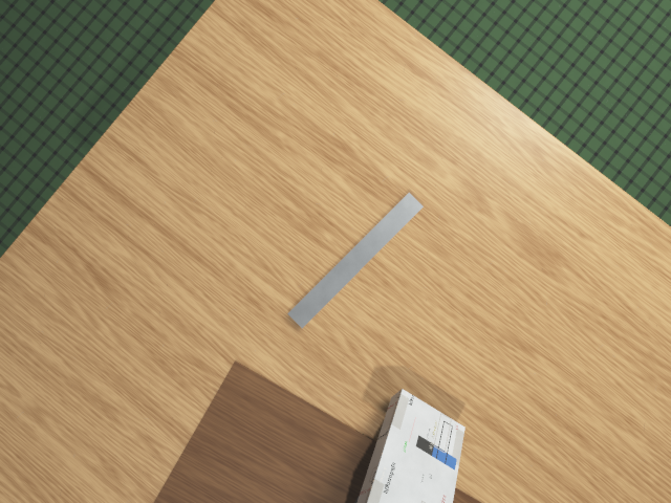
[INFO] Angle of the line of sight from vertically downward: 2°
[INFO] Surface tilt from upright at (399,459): 47°
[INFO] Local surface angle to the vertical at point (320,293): 90°
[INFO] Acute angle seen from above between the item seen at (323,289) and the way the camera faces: 41°
